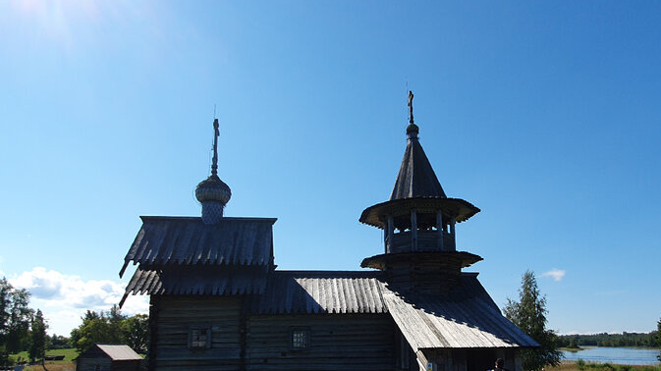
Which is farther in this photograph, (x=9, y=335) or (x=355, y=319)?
(x=9, y=335)

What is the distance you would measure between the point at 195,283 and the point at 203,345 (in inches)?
104

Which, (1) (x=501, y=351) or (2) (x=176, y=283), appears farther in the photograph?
(2) (x=176, y=283)

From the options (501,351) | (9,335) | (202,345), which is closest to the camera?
(501,351)

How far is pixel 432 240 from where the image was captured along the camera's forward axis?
1997 cm

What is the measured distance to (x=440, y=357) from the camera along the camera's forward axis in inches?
590

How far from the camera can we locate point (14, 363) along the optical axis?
69764mm

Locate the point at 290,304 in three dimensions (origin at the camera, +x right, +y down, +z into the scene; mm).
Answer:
(-1684, 5238, 18737)

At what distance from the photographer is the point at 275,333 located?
18.4 m

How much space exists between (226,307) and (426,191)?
10.4 meters

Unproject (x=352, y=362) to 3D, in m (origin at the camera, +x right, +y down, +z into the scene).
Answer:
(0.93, 7.55, 17.96)

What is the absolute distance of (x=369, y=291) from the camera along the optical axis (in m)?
20.1

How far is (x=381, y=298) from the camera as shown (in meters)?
19.3

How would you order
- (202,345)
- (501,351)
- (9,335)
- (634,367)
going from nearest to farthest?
(501,351)
(202,345)
(634,367)
(9,335)

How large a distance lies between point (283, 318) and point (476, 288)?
898cm

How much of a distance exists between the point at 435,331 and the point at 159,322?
1132 cm

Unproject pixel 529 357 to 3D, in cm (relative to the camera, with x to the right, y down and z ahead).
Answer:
(1820, 1590, 3821)

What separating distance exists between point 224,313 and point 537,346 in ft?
40.2

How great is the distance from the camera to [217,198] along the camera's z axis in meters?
23.2

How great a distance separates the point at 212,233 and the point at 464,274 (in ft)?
40.1

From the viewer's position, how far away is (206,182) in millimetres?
23530

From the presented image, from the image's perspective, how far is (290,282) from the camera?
68.9ft
